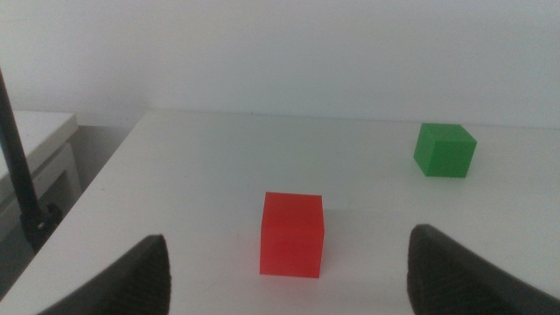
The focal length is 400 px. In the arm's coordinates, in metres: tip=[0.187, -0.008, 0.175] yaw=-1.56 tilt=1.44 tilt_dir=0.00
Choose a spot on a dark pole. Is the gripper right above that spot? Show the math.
Dark pole: at (18, 166)
Where the gripper would land: below the image
Gap right in the image ≈ -0.274 m
Gap up in the image ≈ 0.285 m
Image right, in the arm's axes = (cos(yaw), sin(yaw)) = (cos(-1.56), sin(-1.56)) = (0.011, -1.000)
Image up, in the arm's axes = (-sin(yaw), cos(yaw)) = (1.000, 0.011)
Move = gap right × image right + gap up × image up = -0.274 × (0.011, -1.000) + 0.285 × (1.000, 0.011) = (0.282, 0.277) m
New position = tip + move = (0.187, -0.008) + (0.282, 0.277) = (0.469, 0.269) m
Distance to move = √(0.282² + 0.277²) = 0.395 m
Lined up (within 0.02 m)? 0.395 ≥ 0.02, so no
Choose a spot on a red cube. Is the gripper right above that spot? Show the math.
Red cube: at (293, 235)
Where the gripper would land: below the image
Gap right in the image ≈ 0.017 m
Gap up in the image ≈ 0.166 m
Image right, in the arm's axes = (cos(yaw), sin(yaw)) = (cos(-1.56), sin(-1.56)) = (0.011, -1.000)
Image up, in the arm's axes = (-sin(yaw), cos(yaw)) = (1.000, 0.011)
Move = gap right × image right + gap up × image up = 0.017 × (0.011, -1.000) + 0.166 × (1.000, 0.011) = (0.166, -0.015) m
New position = tip + move = (0.187, -0.008) + (0.166, -0.015) = (0.353, -0.023) m
Distance to move = √(0.166² + (-0.015)²) = 0.167 m
Lined up (within 0.02 m)? 0.167 ≥ 0.02, so no
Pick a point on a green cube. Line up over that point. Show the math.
Green cube: at (444, 150)
Where the gripper would land: below the image
Gap right in the image ≈ 0.207 m
Gap up in the image ≈ 0.338 m
Image right, in the arm's axes = (cos(yaw), sin(yaw)) = (cos(-1.56), sin(-1.56)) = (0.011, -1.000)
Image up, in the arm's axes = (-sin(yaw), cos(yaw)) = (1.000, 0.011)
Move = gap right × image right + gap up × image up = 0.207 × (0.011, -1.000) + 0.338 × (1.000, 0.011) = (0.340, -0.203) m
New position = tip + move = (0.187, -0.008) + (0.340, -0.203) = (0.527, -0.211) m
Distance to move = √(0.340² + (-0.203)²) = 0.396 m
Lined up already (within 0.02 m)? 0.396 ≥ 0.02, so no
